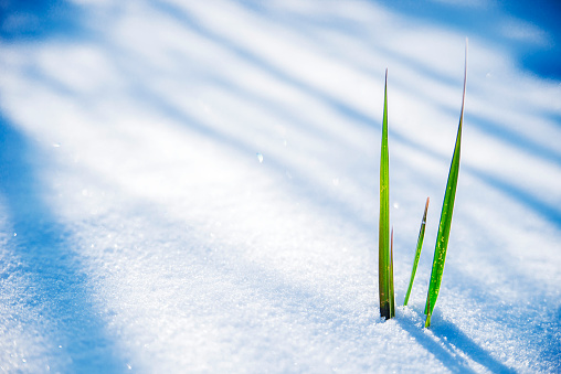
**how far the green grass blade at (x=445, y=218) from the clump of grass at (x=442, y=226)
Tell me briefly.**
That's roughly 0.003 metres.

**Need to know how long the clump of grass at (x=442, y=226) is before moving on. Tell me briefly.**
Roughly 0.107 metres.

